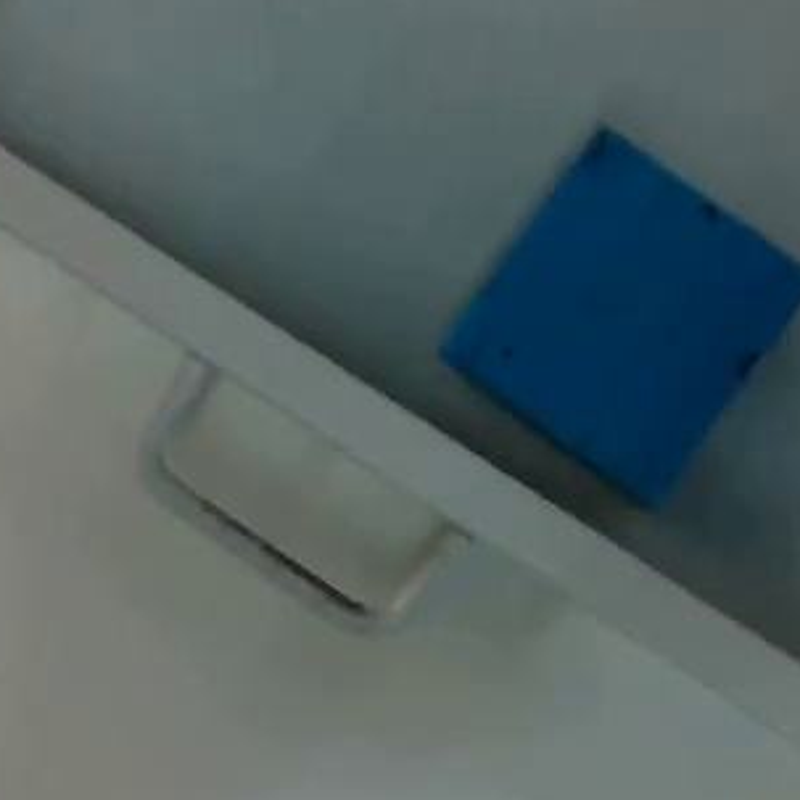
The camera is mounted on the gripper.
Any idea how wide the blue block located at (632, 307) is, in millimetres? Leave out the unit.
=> 48
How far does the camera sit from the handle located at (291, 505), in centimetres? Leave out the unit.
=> 34.4
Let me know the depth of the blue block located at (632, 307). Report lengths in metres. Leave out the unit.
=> 0.290
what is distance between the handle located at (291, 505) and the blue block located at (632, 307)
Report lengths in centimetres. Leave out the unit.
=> 9.2
